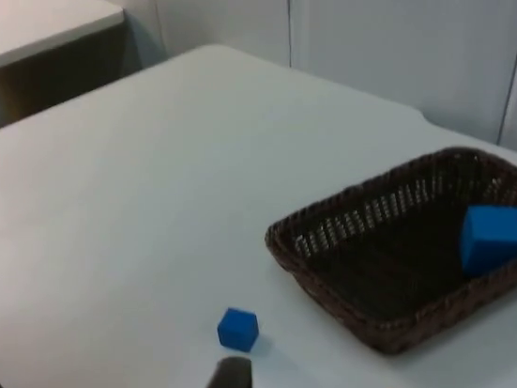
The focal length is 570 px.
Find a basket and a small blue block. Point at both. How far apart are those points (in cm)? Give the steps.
Basket: pixel (333, 254), depth ≈ 61.8 cm
Small blue block: pixel (237, 330), depth ≈ 52.7 cm
Difference across the image ≈ 12.2 cm
Depth difference = 61.8 - 52.7 = 9.1 cm
Straight-line distance = sqrt(difference across the image^2 + depth difference^2) = sqrt(12.2^2 + 9.1^2) = 15.2 cm
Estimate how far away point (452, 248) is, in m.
0.616
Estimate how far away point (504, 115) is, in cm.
79.5
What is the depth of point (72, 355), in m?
0.555
